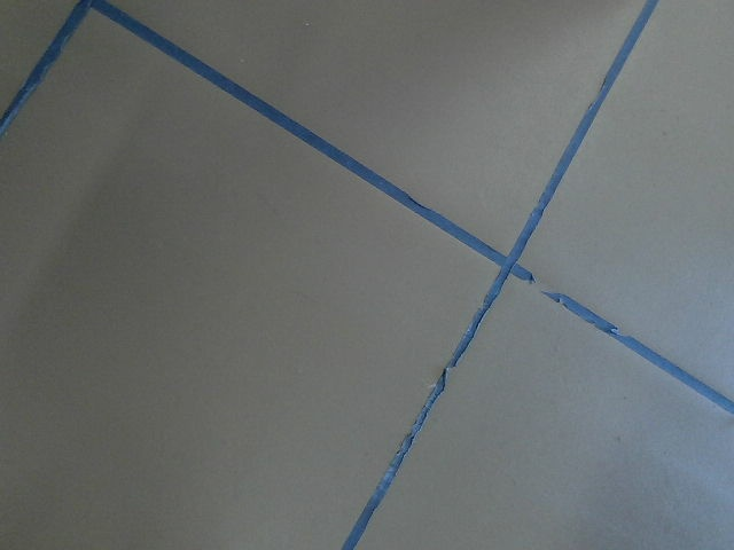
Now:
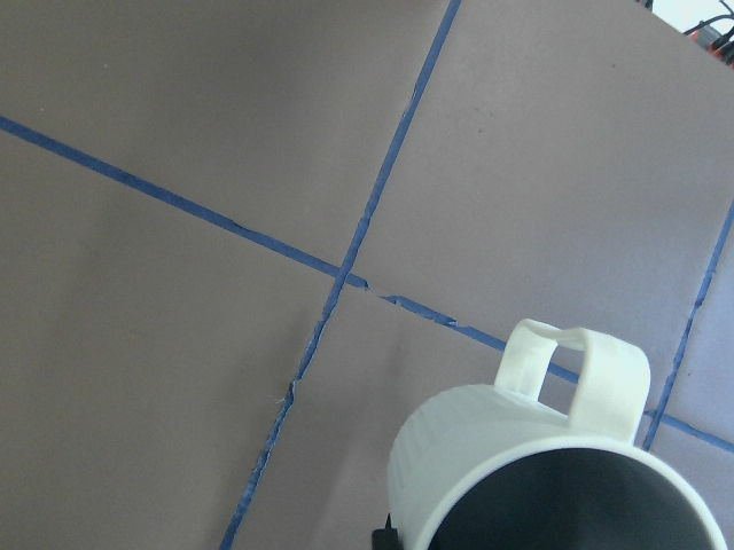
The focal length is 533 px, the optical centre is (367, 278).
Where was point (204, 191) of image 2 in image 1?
[384, 162]
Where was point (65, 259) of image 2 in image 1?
[245, 213]
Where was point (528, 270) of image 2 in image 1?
[697, 285]
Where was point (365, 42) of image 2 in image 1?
[560, 27]
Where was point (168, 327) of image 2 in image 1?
[332, 294]
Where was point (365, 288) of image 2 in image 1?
[530, 281]
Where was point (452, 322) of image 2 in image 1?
[613, 329]
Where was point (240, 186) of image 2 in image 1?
[419, 160]
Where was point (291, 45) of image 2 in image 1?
[487, 22]
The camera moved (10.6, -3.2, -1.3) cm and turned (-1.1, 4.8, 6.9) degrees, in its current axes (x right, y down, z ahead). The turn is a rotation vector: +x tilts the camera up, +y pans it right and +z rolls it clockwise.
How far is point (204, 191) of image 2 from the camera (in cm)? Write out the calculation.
Same point in image 1: (384, 162)
Lens distortion: small
With the camera's turn undone = (384, 162) rotated by (1.1, -4.8, -6.9) degrees = (325, 153)
Parallax in x = 325 - 204 = 121 px
Pixels from centre = 325 - 367 = -42 px
Depth = (focal length * move right - pixels from centre * move ahead) / parallax = (533 * 10.6 - (-42) * (-1.3)) / 121 = (5649.8 - 54.6) / 121 = 5595.2 / 121 = 46.2 cm
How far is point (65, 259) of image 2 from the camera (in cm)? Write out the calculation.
Same point in image 1: (245, 213)
Lens distortion: small
With the camera's turn undone = (245, 213) rotated by (1.1, -4.8, -6.9) degrees = (189, 219)
Parallax in x = 189 - 65 = 124 px
Pixels from centre = 189 - 367 = -178 px
Depth = (focal length * move right - pixels from centre * move ahead) / parallax = (533 * 10.6 - (-178) * (-1.3)) / 124 = (5649.8 - 231.4) / 124 = 5418.4 / 124 = 43.7 cm
